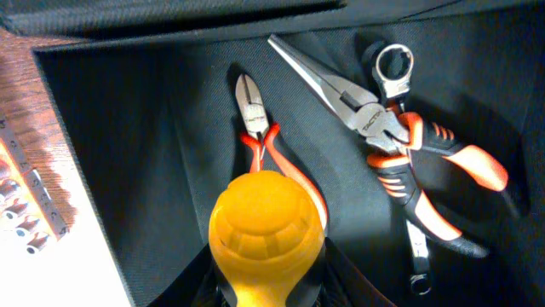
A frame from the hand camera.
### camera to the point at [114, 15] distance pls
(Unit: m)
About 0.06 m

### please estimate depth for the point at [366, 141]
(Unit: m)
About 0.14 m

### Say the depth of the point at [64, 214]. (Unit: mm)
About 181 mm

